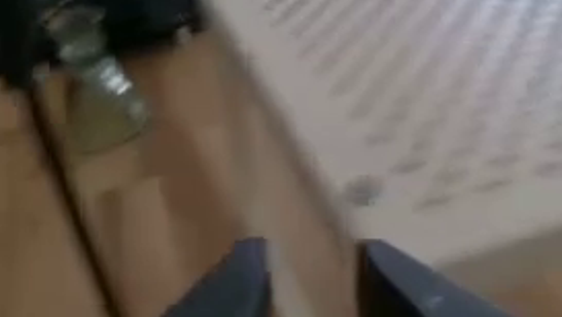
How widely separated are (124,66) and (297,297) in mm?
328

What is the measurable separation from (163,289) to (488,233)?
0.245m

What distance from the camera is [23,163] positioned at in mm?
485

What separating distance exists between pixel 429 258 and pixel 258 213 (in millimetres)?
263

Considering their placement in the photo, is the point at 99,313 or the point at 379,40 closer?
the point at 379,40

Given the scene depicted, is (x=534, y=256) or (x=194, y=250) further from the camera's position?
(x=194, y=250)

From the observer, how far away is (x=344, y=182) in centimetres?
17.4

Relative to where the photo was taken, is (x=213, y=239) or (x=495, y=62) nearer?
(x=495, y=62)

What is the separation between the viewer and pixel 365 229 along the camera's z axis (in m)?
0.159

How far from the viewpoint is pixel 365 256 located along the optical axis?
0.100 meters

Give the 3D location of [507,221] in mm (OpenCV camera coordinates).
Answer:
(52, 14, 156)

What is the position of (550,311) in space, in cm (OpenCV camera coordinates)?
(12.9, 7.4, 32.6)

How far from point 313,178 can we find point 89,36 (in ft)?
1.137

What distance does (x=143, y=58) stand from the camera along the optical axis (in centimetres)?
60.5

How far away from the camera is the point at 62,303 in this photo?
14.32 inches

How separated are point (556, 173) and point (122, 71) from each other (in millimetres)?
479

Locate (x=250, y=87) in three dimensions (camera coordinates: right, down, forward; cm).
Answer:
(-1.1, -2.5, 23.2)

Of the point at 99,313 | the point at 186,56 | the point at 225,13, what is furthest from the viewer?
the point at 186,56

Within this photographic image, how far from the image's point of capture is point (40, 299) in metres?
0.369

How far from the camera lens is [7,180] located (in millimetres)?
469

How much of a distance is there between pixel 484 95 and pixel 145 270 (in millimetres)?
239

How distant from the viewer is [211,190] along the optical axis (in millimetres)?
434

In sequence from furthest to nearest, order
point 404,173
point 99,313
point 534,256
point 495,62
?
point 99,313 > point 495,62 > point 404,173 > point 534,256
